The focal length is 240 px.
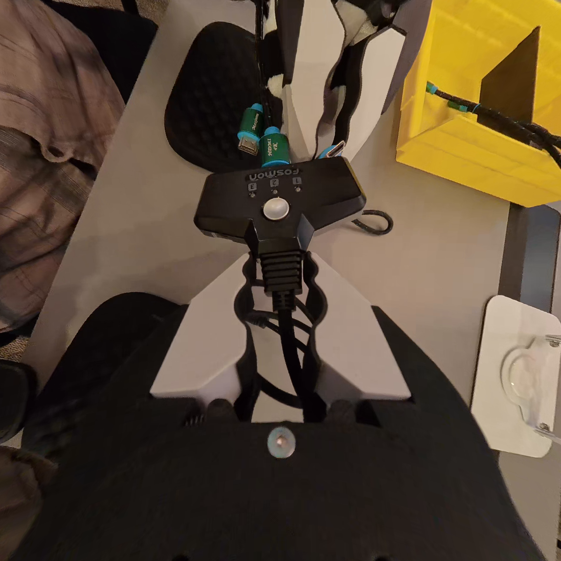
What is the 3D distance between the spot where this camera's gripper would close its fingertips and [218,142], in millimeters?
202

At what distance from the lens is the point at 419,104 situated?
11.88 inches

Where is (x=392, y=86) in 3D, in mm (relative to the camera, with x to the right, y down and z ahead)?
(74, -129, 156)

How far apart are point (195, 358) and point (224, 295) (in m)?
0.03

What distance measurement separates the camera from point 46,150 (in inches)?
9.05

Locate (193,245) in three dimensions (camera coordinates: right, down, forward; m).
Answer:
(-0.102, -0.041, 0.274)

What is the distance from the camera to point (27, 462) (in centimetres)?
20.5

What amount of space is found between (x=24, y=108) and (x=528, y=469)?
0.77m

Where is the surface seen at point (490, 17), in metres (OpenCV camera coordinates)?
(0.282, -0.353, 0.317)

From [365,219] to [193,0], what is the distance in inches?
13.78

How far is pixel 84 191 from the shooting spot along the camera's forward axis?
10.91 inches

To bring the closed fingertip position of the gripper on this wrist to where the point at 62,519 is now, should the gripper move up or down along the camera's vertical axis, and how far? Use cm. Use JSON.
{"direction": "down", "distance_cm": 5.8}

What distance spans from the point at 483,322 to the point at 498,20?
42.0 centimetres

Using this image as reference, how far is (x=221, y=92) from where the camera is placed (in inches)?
10.89

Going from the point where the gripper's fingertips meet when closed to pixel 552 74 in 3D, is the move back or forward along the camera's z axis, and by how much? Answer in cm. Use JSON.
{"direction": "forward", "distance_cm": 21.3}

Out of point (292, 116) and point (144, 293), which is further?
point (144, 293)

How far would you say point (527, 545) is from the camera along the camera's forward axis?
4.1cm

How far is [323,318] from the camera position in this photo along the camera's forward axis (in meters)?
0.09

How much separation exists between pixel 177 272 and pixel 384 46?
0.842ft

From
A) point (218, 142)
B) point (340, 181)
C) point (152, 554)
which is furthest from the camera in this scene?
point (218, 142)

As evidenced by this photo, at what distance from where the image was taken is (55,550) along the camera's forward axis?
0.121ft

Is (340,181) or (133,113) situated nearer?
(340,181)

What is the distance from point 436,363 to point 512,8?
1.576 ft

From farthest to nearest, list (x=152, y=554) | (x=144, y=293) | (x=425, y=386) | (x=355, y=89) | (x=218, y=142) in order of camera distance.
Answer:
(x=218, y=142) → (x=144, y=293) → (x=355, y=89) → (x=425, y=386) → (x=152, y=554)

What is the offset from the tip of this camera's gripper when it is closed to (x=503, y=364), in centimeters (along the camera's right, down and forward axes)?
(34.0, 14.3, 20.7)

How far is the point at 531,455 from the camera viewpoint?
361mm

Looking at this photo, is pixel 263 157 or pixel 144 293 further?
pixel 144 293
